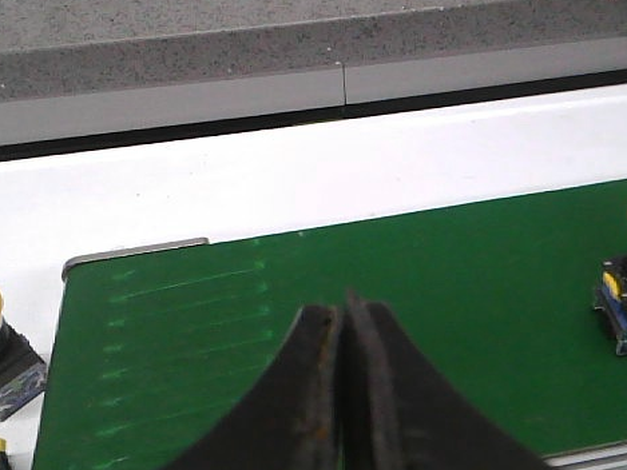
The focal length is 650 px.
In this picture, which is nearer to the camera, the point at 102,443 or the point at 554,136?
the point at 102,443

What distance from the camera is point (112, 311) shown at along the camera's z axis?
34.3 cm

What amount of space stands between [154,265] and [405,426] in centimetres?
30.5

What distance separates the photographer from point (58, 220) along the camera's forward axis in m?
0.491

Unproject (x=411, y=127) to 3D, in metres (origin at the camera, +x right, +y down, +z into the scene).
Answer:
(0.081, -0.089, 0.537)

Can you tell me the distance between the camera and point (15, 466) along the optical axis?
0.363 meters

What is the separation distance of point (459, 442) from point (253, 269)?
0.290m

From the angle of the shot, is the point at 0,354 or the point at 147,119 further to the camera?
the point at 147,119

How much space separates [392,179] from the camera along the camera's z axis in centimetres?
49.5

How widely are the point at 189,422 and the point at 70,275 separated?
118 mm

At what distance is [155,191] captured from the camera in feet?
1.658

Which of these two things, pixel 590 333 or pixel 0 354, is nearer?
pixel 590 333

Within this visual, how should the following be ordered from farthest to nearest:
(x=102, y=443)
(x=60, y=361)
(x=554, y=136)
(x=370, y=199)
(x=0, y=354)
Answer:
(x=554, y=136)
(x=370, y=199)
(x=0, y=354)
(x=60, y=361)
(x=102, y=443)

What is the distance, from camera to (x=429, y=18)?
0.487 m

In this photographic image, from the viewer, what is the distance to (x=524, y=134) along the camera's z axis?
51.9cm

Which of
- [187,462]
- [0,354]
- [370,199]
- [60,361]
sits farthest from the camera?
[370,199]

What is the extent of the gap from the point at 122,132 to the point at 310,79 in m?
0.163

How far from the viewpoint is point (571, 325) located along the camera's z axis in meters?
0.317

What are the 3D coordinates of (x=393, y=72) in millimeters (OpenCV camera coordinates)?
(66, -133, 530)

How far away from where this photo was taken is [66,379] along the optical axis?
31.7cm

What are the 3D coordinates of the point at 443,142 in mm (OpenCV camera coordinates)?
(104, -75, 521)

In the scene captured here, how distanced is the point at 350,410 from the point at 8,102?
0.490 metres
